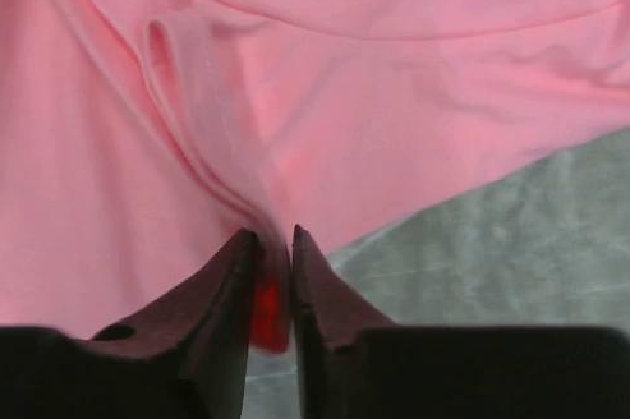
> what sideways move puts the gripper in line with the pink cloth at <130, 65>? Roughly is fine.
5cm left, approximately.
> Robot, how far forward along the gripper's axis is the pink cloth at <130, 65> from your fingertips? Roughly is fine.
About 5cm, forward only.
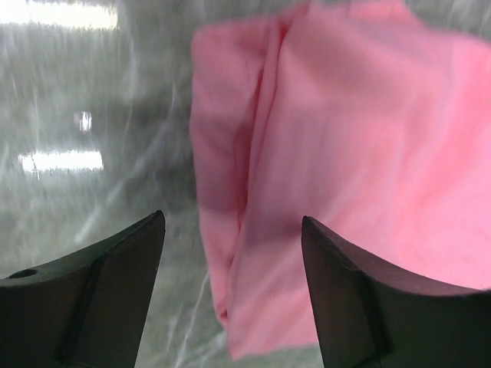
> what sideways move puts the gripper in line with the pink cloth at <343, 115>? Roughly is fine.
5cm right, approximately.
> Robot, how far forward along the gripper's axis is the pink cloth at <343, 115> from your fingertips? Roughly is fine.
About 4cm, forward only.
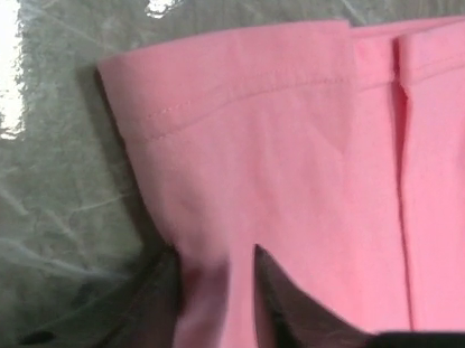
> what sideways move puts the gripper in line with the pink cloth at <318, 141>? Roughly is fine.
4cm right, approximately.
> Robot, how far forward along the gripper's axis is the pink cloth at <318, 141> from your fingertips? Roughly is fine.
About 5cm, forward only.
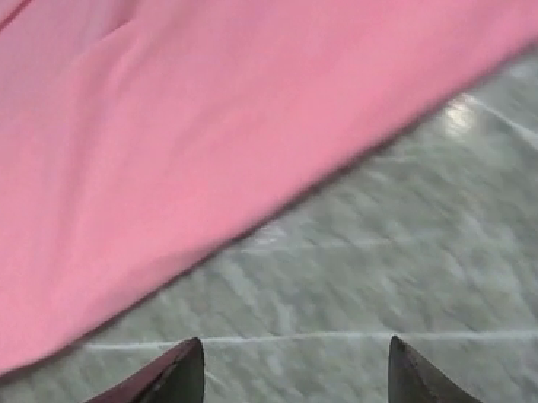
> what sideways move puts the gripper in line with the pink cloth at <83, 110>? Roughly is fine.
11cm left, approximately.
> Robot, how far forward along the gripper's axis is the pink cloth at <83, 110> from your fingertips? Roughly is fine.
About 16cm, forward only.
